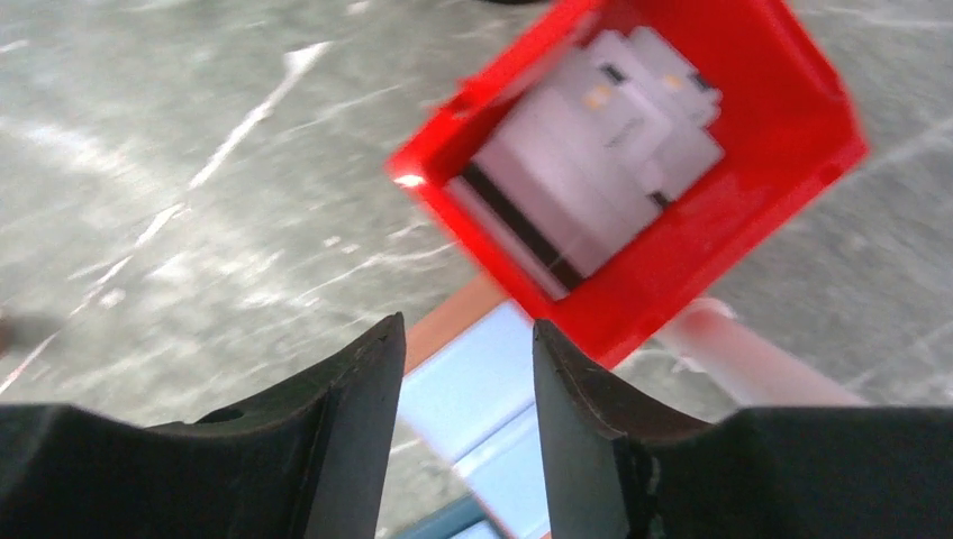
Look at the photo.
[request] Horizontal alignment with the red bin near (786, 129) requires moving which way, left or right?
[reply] Right
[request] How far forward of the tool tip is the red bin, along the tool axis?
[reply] 11.3 centimeters
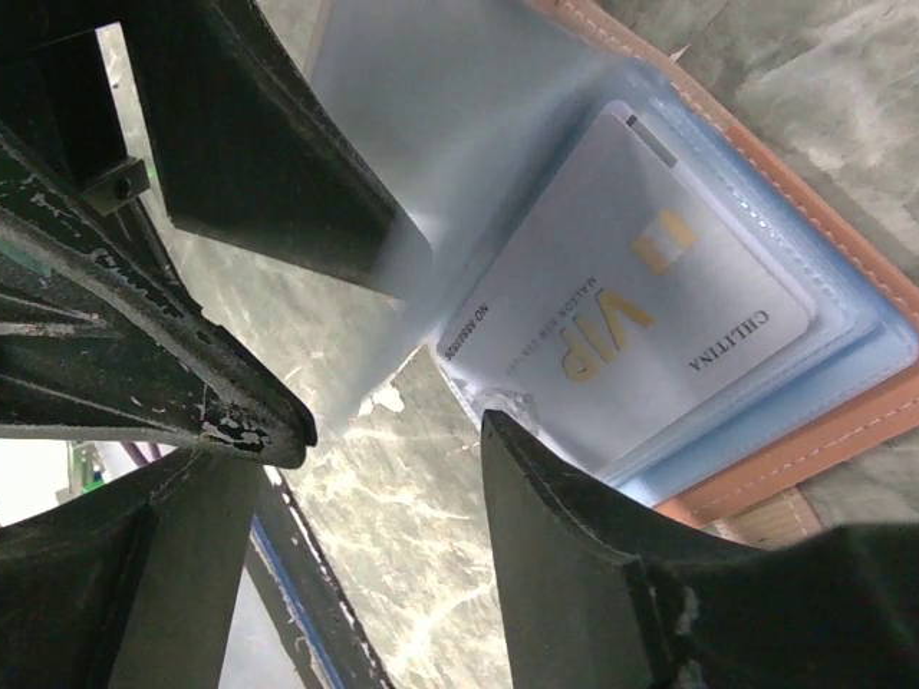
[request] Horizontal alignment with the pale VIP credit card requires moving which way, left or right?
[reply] Right
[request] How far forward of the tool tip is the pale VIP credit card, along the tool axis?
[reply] 0.5 centimeters
